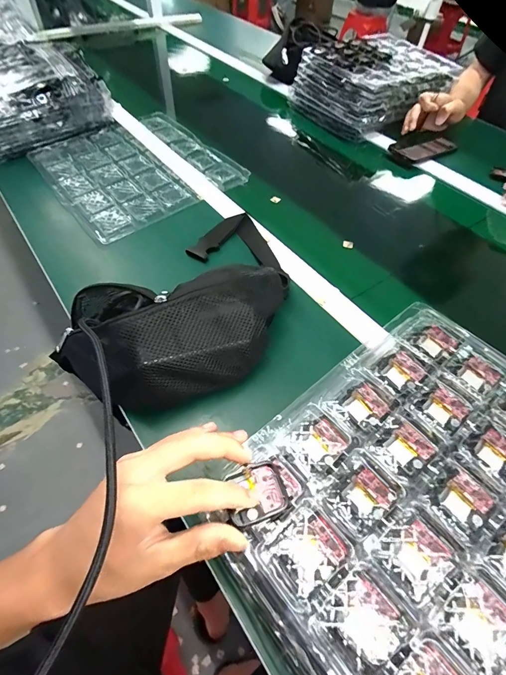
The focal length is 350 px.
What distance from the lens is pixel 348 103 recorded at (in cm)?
77.2

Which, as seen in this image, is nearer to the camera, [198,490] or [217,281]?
[198,490]

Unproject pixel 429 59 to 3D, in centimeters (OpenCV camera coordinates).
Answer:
(42.4, -66.9, 84.2)

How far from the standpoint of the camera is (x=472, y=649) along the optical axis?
209 millimetres

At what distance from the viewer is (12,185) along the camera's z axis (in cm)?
75.8

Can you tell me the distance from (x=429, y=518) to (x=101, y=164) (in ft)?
2.55

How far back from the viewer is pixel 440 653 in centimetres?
21.1

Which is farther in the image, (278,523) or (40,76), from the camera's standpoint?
(40,76)

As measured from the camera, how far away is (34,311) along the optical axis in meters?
1.36

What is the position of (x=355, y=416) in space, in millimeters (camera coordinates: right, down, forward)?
(91, 70, 312)

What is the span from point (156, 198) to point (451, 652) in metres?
0.68

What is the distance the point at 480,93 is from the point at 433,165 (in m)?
0.44

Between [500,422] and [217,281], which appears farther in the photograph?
[217,281]

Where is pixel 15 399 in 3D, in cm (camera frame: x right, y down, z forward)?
(-77.6, 20.3, 114.6)

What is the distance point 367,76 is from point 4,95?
0.75m

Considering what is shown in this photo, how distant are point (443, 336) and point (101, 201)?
1.931 ft

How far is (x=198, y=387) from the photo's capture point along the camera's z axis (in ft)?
1.29

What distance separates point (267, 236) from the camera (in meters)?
0.59

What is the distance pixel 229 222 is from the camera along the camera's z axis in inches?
23.51

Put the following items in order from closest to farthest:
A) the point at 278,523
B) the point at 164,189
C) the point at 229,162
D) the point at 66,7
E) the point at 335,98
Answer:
1. the point at 278,523
2. the point at 164,189
3. the point at 229,162
4. the point at 335,98
5. the point at 66,7

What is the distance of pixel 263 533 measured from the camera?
0.814 feet

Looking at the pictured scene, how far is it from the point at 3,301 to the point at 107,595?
1.46 meters

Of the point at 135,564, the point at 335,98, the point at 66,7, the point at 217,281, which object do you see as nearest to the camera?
the point at 135,564
